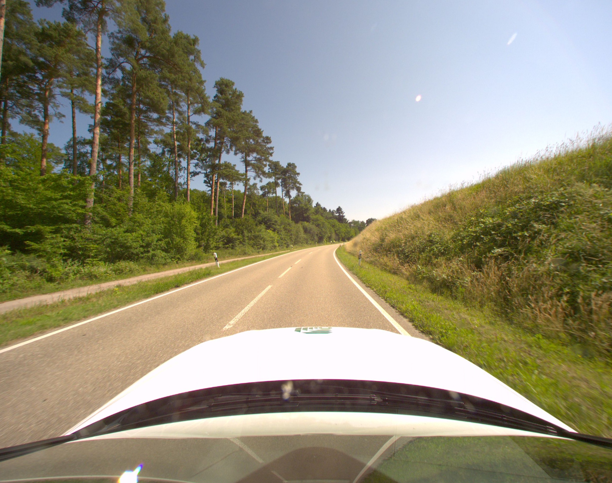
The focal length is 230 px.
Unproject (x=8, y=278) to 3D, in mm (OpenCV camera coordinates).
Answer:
(-12123, 1525, 9206)

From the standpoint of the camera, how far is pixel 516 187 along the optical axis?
876 cm

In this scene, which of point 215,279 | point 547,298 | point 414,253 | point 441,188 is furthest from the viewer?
point 441,188

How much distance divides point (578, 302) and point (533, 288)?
0.96m

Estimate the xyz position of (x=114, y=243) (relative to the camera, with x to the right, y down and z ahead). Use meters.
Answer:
(-13.00, 0.26, 15.23)

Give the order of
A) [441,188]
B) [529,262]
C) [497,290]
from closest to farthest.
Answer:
[529,262] → [497,290] → [441,188]

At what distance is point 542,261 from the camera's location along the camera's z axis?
4460 millimetres

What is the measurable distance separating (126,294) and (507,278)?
9.72m

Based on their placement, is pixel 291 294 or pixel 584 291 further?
pixel 291 294

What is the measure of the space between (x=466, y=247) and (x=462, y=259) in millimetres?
1471

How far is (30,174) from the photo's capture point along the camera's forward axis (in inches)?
462

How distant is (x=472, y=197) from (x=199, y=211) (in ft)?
96.3

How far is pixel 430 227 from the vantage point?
491 inches

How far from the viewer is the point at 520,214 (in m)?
7.31

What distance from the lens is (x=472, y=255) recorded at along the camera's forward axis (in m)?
6.81

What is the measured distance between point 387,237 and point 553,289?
12118 mm

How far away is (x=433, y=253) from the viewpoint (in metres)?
8.86

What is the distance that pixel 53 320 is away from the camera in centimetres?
444

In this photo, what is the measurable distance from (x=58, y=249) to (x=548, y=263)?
745 inches

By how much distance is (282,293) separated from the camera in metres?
6.78

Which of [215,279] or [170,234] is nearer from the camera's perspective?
[215,279]

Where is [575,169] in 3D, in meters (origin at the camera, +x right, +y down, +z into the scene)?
(8.36, -2.19, 7.22)

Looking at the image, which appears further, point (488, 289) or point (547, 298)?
point (488, 289)
